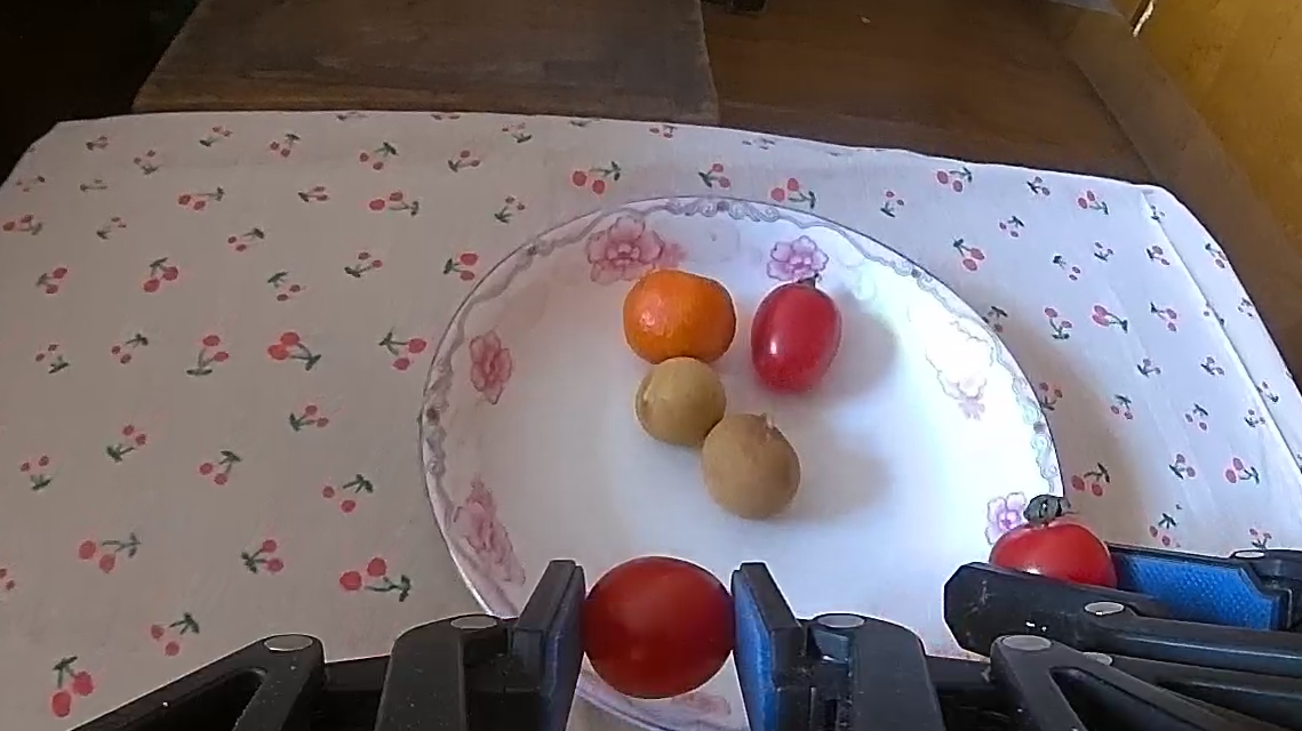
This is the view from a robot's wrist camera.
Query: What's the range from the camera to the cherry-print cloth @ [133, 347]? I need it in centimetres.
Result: ~24.6 centimetres.
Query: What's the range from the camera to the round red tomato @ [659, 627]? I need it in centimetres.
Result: ~13.5 centimetres.
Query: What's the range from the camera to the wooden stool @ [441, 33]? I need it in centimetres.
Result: ~37.9 centimetres.
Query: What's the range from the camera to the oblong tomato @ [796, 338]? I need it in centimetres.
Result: ~26.1 centimetres.
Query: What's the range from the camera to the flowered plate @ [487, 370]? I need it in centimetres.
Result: ~24.1 centimetres.
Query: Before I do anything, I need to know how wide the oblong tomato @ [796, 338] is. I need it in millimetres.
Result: ~29 millimetres.
